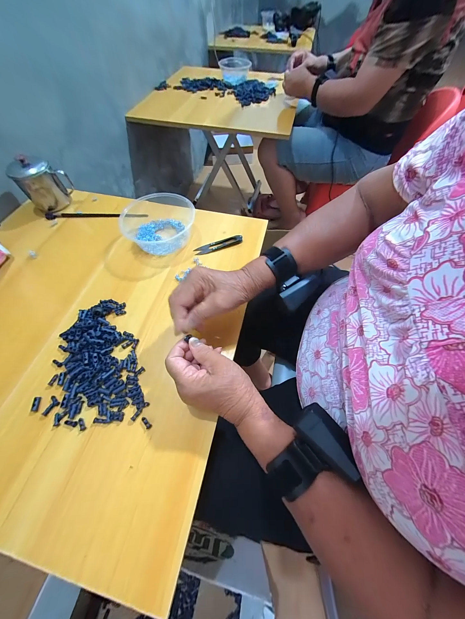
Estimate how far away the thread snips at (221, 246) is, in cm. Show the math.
Edges: (193, 253), (242, 238)
Actual span ≈ 10.8 cm
Span in pixels = √((242 - 193)² + (253 - 238)²) = 51 px
Focal length ≈ 220 px
Distance from the camera = focal length · actual span / span in pixels = 220 · 10.8 / 51 = 46.6 cm
